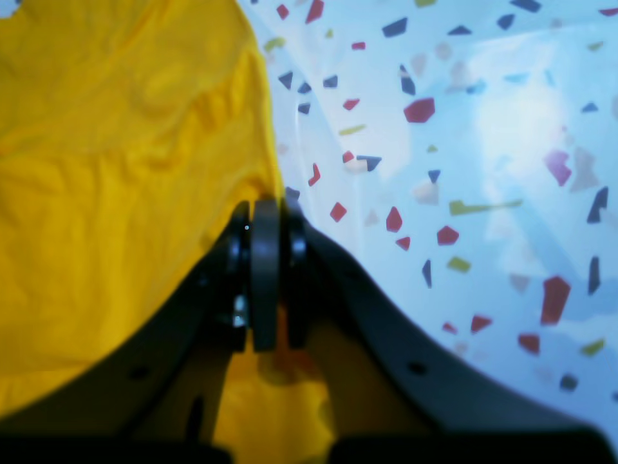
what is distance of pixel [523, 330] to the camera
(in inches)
about 6 in
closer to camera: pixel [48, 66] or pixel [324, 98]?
pixel [324, 98]
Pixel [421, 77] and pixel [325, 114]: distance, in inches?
about 2 in
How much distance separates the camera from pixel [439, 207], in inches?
about 7 in
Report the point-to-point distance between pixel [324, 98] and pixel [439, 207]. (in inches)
about 3 in
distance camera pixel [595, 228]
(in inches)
about 6 in
